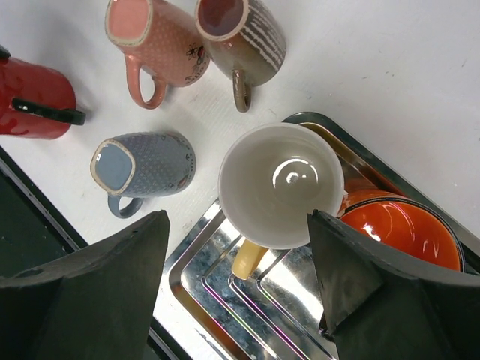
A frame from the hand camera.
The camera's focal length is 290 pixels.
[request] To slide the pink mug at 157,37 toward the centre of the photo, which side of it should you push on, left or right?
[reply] left
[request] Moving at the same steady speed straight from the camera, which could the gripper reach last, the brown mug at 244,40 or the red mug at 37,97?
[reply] the red mug
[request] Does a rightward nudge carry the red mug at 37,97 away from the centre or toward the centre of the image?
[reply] toward the centre
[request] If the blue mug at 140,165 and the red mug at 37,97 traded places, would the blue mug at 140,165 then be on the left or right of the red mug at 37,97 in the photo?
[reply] left
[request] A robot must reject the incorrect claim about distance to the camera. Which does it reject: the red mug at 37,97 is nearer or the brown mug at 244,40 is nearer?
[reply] the red mug is nearer
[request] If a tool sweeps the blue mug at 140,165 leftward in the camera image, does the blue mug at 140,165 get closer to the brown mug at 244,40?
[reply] no
